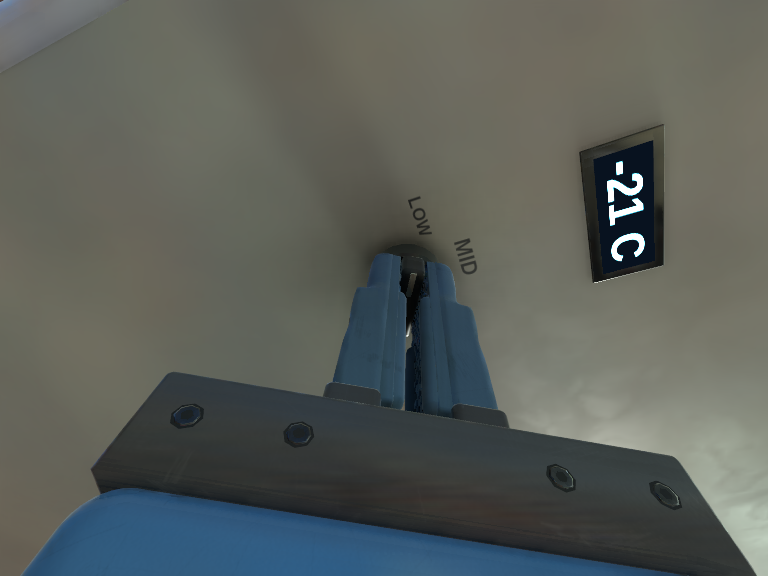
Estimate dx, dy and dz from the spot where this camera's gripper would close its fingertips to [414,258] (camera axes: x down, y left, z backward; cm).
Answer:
(-1.1, -0.2, 0.9)

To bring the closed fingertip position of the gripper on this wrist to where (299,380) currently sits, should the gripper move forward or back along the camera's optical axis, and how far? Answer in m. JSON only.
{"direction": "forward", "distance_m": 0.050}

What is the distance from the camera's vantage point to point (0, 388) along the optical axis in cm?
22.2

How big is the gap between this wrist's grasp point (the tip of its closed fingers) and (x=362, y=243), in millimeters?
27

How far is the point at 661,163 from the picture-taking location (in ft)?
0.44

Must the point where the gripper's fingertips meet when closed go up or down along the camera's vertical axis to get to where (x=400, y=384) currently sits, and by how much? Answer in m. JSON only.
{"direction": "down", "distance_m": 0.023}

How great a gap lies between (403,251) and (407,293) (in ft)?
0.06

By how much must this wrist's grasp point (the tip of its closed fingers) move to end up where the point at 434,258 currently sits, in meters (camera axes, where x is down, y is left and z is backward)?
(-0.012, -0.012, -0.001)

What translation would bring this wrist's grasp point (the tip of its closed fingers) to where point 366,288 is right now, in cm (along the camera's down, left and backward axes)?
(0.0, 1.5, 3.4)

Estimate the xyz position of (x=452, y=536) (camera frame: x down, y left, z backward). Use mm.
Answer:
(35, -10, -52)

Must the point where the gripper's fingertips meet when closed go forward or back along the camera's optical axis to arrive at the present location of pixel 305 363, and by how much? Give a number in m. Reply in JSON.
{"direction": "forward", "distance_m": 0.043}

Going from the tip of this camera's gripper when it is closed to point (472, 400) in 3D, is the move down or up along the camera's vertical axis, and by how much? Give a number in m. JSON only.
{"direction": "down", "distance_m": 0.026}

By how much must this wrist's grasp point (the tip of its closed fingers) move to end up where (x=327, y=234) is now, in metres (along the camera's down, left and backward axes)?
(-0.023, 0.034, -0.005)

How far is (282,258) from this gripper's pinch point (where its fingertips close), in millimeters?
58

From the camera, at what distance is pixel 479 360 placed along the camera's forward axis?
0.320ft

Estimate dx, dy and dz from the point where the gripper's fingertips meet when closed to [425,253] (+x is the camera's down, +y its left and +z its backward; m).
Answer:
(-0.014, -0.008, 0.002)

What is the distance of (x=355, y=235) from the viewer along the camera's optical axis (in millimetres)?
158

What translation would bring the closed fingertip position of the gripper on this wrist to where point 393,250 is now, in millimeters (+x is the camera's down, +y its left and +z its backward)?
(-15, 6, 1)
